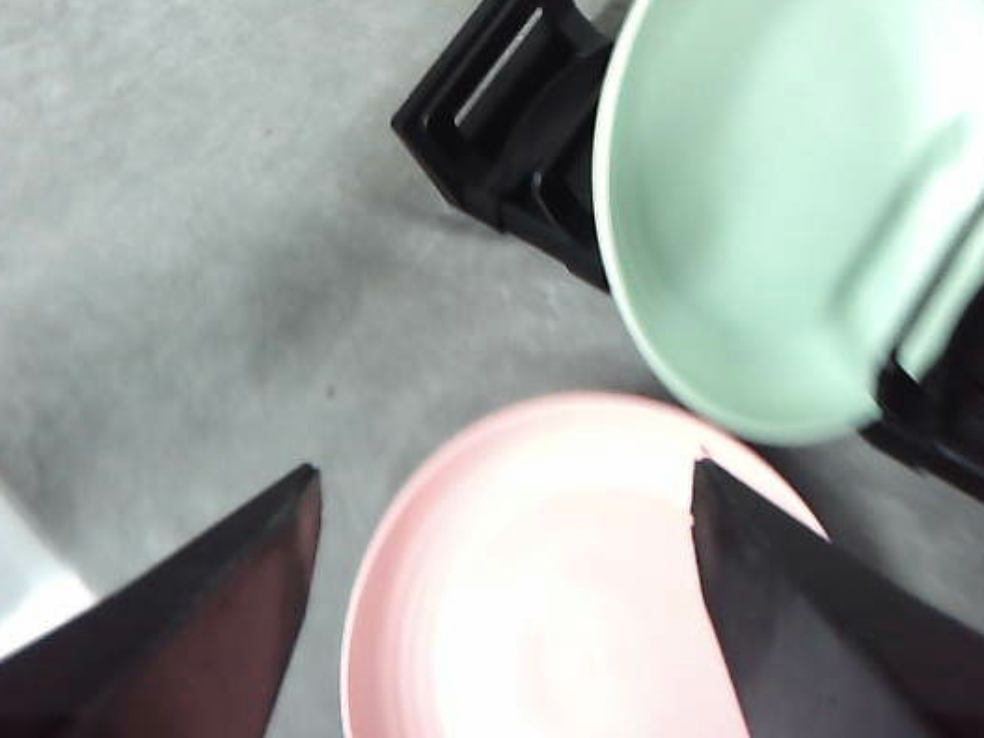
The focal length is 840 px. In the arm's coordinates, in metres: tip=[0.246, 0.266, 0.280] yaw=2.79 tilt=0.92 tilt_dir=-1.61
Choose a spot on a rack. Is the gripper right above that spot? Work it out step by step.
Rack: pixel (498, 112)
Going straight down, the gripper lands at: (731, 649)
Error right in the picture ~ -0.079 m
Error up in the picture ~ 0.246 m
Picture right, in the arm's axes = (cos(yaw), sin(yaw)) = (cos(2.79), sin(2.79)) = (-0.939, 0.344)
Picture up, in the arm's axes = (-sin(yaw), cos(yaw)) = (-0.344, -0.939)
Move = error right * picture right + error up * picture up = -0.079 * (-0.939, 0.344) + 0.246 * (-0.344, -0.939) = (-0.010, -0.258) m
Target = tip + move = (0.246, 0.266) + (-0.010, -0.258) = (0.236, 0.008) m
Distance to move = sqrt((-0.010)**2 + (-0.258)**2) = 0.258 m
Lined up (within 0.02 m)? 0.258 >= 0.02, so no
